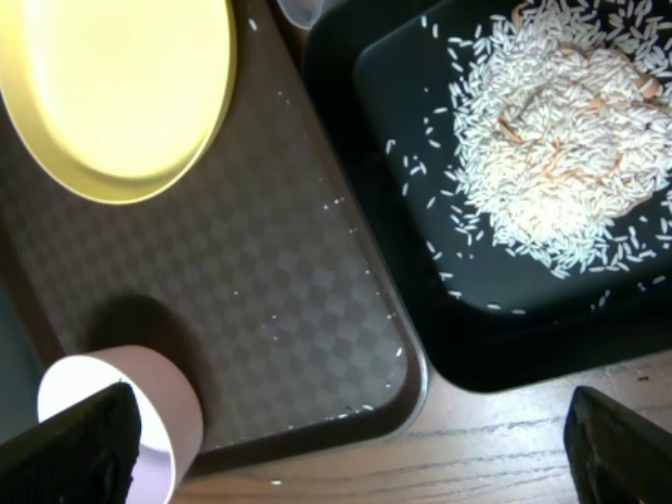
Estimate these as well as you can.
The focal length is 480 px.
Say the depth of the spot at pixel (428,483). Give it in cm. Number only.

28.8

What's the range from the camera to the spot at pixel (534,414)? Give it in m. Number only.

0.255

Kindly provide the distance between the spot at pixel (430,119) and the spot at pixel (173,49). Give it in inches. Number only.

6.3

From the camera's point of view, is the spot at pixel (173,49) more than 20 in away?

No

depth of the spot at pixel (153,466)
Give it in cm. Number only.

34.8

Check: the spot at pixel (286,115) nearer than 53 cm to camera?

Yes

